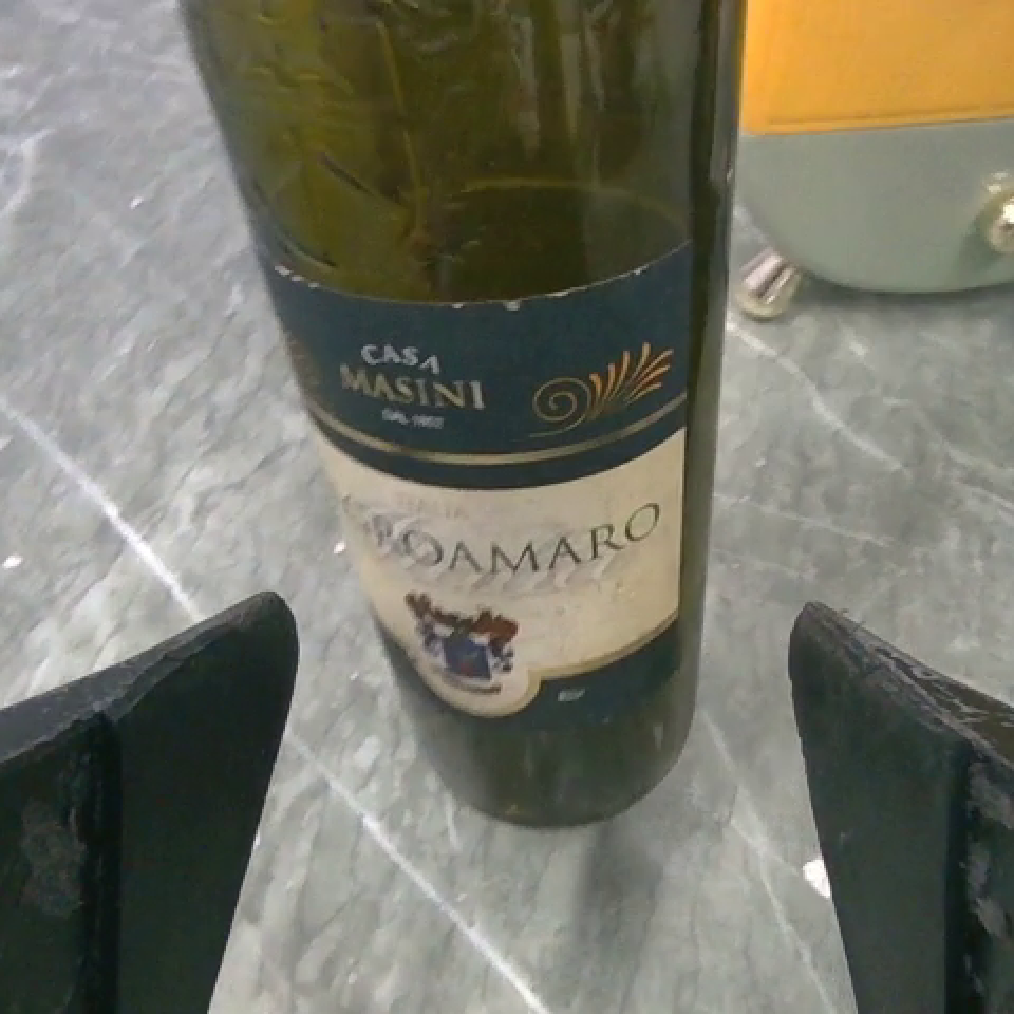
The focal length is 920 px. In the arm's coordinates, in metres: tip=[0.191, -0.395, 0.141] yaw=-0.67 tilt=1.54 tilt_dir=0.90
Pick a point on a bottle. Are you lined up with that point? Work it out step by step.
Bottle: at (482, 142)
Where the gripper would land if lowered vertically: (539, 725)
Error right in the picture ~ -0.007 m
Error up in the picture ~ 0.020 m
Picture right, in the arm's axes = (cos(yaw), sin(yaw)) = (cos(-0.67), sin(-0.67)) = (0.784, -0.621)
Picture up, in the arm's axes = (-sin(yaw), cos(yaw)) = (0.621, 0.784)
Move = error right * picture right + error up * picture up = -0.007 * (0.784, -0.621) + 0.020 * (0.621, 0.784) = (0.007, 0.020) m
Goal = tip + move = (0.191, -0.395) + (0.007, 0.020) = (0.198, -0.375) m
Length of the move = sqrt(0.007**2 + 0.020**2) = 0.021 m
Lined up (within 0.02 m)? 0.021 >= 0.02, so no
